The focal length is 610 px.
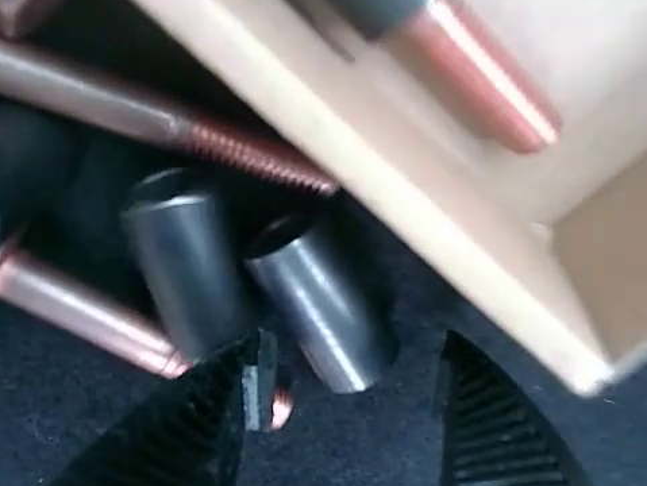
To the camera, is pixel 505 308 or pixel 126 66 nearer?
pixel 505 308

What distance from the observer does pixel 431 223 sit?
0.244 ft

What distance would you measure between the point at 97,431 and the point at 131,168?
0.066 meters

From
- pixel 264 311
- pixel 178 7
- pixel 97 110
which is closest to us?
pixel 178 7

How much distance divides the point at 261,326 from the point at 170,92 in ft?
0.154

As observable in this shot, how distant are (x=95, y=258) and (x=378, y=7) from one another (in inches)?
2.84

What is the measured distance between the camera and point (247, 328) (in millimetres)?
116

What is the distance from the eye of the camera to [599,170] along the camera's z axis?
110 mm

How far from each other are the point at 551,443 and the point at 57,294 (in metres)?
0.091

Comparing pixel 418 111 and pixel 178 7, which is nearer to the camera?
pixel 178 7

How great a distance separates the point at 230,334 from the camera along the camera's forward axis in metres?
0.115

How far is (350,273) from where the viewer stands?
0.113m

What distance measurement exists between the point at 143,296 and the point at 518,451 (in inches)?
3.00

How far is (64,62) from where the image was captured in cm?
9.6

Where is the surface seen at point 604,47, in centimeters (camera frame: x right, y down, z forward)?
(4.5, -3.2, 10.1)

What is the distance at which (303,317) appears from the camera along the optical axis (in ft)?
0.364

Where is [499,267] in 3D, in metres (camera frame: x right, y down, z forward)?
(0.022, 0.003, 0.077)

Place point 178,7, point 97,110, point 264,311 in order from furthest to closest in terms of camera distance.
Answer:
point 264,311 > point 97,110 > point 178,7

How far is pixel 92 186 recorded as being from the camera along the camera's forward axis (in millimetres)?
113

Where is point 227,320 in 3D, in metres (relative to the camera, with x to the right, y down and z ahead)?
(-0.018, 0.015, 0.114)

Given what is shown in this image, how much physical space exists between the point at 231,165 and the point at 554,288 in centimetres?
5.5

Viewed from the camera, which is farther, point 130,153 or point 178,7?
point 130,153

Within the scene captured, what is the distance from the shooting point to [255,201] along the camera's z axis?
0.114 metres
